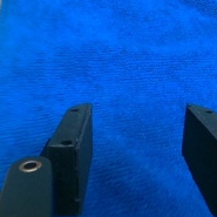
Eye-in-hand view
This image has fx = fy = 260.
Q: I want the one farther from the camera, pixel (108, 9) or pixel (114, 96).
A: pixel (108, 9)
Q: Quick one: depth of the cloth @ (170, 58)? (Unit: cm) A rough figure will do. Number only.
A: 18
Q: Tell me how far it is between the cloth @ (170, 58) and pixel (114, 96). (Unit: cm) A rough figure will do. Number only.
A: 5
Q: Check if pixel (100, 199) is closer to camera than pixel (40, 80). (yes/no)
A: yes
